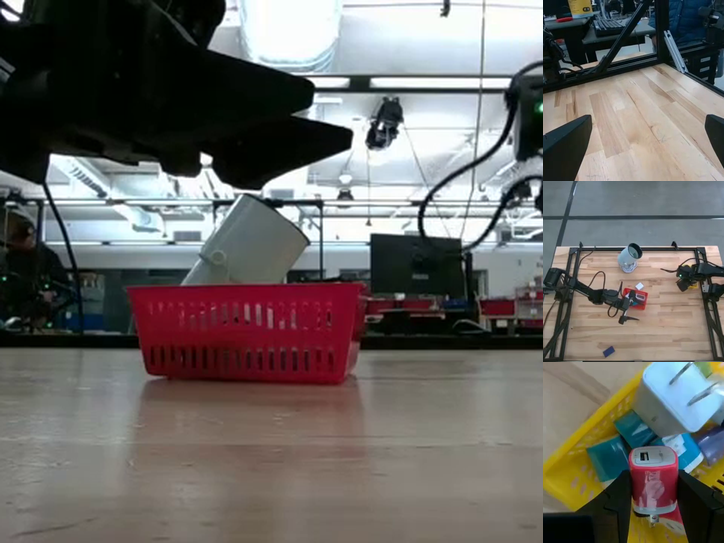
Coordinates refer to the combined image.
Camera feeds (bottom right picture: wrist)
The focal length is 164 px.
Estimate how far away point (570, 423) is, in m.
0.138
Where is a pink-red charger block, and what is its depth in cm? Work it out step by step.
Pixel: (653, 480)
Edge pixels: (652, 445), (655, 514)
Size in pixels = sqrt((655 - 652)^2 + (514 - 445)^2) = 69 px
Physical size: about 4.2 cm
Distance from the camera = focal length * physical size / size in pixels = 164 * 4.2 / 69 = 10.0 cm
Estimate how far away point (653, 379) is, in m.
0.073
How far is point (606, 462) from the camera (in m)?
0.114
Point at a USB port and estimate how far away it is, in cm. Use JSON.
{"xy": [645, 456], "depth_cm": 9.9}
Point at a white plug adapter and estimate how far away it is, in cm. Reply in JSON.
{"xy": [677, 399], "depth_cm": 7.6}
